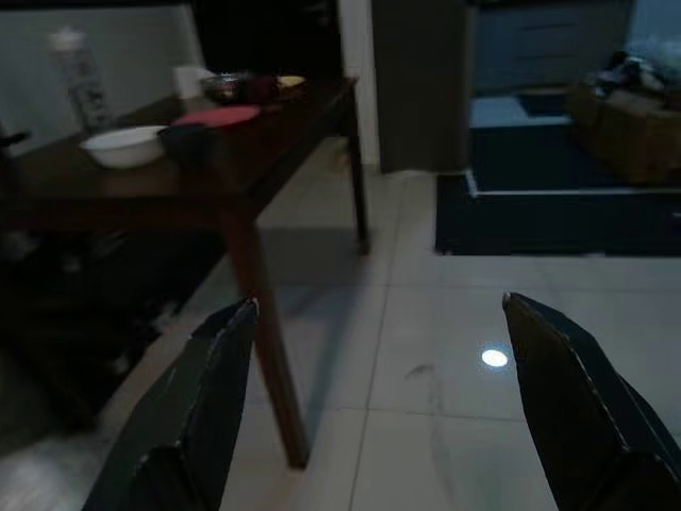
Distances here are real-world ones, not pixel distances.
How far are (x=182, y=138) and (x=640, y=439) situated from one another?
0.73m

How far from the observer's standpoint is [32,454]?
28.01 inches

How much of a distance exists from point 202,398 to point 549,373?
68 mm

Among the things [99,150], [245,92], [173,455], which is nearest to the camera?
[173,455]

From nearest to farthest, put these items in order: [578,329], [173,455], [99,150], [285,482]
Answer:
[173,455]
[578,329]
[99,150]
[285,482]

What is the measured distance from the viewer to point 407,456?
954 millimetres

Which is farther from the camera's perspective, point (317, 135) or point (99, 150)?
point (317, 135)

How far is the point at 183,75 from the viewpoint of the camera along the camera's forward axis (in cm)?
139.6

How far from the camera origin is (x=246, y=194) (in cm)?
62.3

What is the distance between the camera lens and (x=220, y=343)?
8.5cm

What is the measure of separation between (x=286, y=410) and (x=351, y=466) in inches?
8.90

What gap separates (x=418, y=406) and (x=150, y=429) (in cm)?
107.7

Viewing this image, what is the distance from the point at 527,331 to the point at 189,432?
0.07m

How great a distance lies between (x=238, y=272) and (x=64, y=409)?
641 millimetres

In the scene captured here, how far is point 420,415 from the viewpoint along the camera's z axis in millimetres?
1039

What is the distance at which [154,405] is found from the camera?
0.07 m

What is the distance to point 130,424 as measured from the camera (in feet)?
0.22

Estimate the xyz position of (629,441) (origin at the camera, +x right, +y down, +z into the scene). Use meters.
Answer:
(0.043, 0.028, 0.065)

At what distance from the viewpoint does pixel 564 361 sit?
0.08 meters

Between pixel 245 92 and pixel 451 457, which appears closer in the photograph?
pixel 451 457

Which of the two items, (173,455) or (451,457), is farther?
(451,457)

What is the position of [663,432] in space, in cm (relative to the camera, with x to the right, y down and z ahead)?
(5.0, 2.8, 6.7)

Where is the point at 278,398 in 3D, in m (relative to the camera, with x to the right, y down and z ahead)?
(-0.125, 0.275, 0.828)
